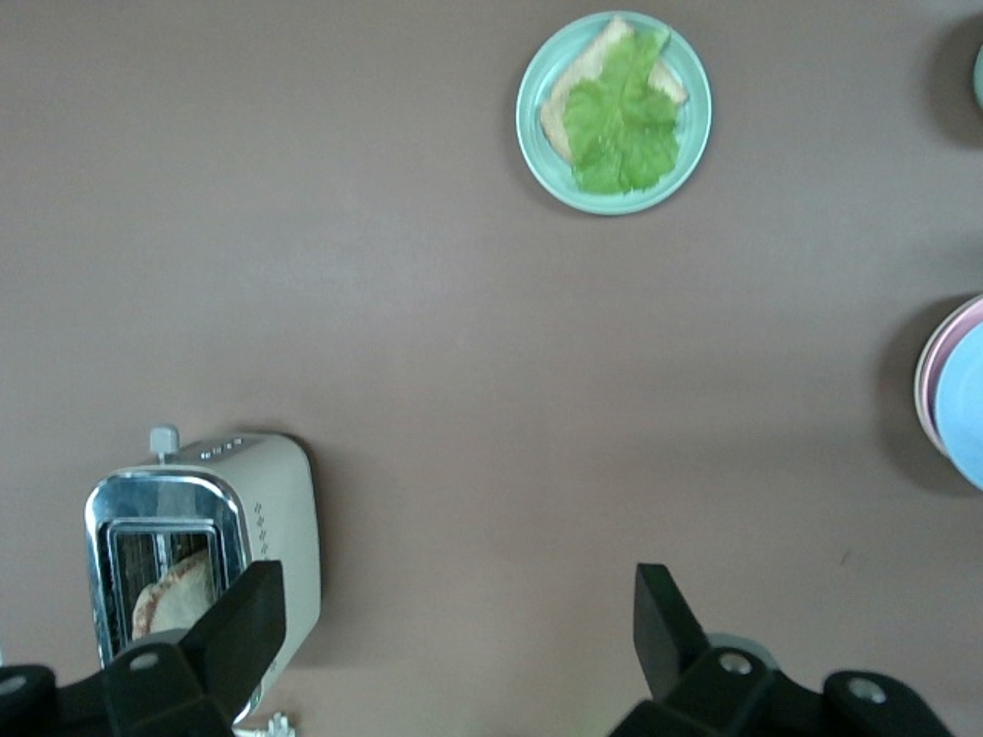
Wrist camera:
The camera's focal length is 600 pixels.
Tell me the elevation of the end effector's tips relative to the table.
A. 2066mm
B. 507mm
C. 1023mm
B
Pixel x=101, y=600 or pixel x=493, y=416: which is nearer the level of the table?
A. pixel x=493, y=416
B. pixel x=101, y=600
A
